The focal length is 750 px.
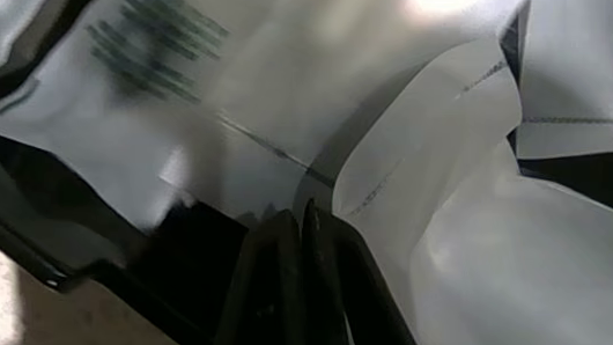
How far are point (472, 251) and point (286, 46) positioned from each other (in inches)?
2.03

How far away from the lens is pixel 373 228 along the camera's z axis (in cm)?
14.2

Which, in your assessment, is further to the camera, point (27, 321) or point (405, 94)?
point (27, 321)

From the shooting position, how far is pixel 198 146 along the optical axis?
14.1 cm

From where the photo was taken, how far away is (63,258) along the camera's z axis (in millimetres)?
119

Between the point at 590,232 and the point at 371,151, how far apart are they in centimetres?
4.4

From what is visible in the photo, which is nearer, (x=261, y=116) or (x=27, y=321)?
(x=261, y=116)

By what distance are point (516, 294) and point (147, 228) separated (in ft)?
0.234

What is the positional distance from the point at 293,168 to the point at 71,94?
0.043 m

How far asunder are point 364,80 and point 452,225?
1.25 inches

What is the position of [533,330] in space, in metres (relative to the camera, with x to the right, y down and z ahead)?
(0.043, 0.030, 0.145)

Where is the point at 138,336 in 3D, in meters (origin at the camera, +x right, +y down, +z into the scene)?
(-0.039, 0.038, 0.169)

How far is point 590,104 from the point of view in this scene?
0.147 m

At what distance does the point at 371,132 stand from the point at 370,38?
1.7cm

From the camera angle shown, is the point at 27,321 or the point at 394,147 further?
the point at 27,321

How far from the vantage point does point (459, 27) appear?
146mm

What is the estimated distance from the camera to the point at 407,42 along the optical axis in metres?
0.144

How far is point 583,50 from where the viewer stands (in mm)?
146

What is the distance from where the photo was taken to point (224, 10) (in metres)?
0.136

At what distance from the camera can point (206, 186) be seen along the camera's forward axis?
0.143 meters

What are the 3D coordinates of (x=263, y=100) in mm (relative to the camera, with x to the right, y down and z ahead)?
(-9, -13, 142)
